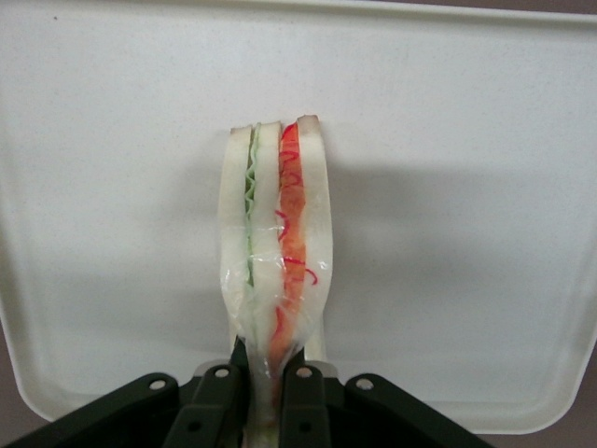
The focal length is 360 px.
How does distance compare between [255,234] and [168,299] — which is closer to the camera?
[255,234]

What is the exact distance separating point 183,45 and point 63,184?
105mm

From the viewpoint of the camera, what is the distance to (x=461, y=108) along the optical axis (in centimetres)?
19.7

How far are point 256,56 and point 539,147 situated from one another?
166mm

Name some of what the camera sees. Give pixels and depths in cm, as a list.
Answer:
- sandwich (276,248): 14.5 cm

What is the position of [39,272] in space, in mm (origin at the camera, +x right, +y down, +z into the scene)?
(-163, 27, 223)

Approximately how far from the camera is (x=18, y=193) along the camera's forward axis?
20.7cm

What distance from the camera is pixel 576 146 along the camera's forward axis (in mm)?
204

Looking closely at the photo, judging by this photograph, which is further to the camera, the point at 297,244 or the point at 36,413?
the point at 36,413

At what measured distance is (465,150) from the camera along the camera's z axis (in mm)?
204

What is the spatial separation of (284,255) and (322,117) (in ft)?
0.30

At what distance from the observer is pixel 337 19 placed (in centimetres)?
18.2

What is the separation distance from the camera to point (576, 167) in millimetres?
208

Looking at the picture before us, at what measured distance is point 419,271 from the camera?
228mm

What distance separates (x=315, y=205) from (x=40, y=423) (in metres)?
0.27

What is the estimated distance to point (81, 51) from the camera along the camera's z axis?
18.5 centimetres

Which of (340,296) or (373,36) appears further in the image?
(340,296)

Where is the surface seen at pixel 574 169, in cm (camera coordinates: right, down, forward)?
(15.8, -3.5, 20.8)
